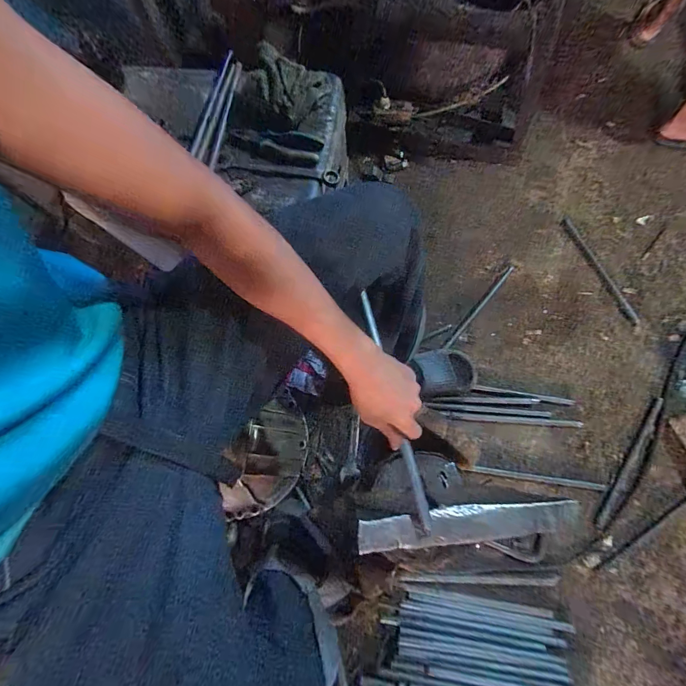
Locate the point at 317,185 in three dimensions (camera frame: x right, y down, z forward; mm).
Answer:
(-44, -267, 583)

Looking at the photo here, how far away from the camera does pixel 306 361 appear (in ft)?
2.935

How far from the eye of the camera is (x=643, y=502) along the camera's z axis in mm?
768

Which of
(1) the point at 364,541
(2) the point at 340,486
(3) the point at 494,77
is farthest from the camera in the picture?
(3) the point at 494,77

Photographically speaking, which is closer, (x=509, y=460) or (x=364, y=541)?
(x=364, y=541)

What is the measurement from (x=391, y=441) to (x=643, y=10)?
1510 mm

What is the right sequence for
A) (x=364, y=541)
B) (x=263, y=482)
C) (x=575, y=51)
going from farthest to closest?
(x=575, y=51) > (x=263, y=482) > (x=364, y=541)

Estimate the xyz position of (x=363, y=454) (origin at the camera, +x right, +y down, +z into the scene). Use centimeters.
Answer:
(5.0, 26.4, 81.5)

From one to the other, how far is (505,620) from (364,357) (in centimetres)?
69.0

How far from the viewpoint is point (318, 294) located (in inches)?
14.80

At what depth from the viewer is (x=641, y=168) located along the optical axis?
1002 millimetres

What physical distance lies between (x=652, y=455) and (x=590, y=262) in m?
0.500

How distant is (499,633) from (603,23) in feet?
5.714

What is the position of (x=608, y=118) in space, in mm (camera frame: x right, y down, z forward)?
(808, -685, 1045)

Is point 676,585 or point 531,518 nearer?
point 531,518

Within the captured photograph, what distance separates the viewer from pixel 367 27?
970 mm

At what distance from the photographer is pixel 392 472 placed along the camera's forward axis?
641mm

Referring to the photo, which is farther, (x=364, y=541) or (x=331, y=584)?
(x=331, y=584)

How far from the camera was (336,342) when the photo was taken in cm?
40.9

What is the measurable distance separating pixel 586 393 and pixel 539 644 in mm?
543

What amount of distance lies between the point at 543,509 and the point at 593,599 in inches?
19.10

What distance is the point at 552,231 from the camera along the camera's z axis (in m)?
0.948

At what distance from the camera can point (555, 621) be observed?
2.330ft
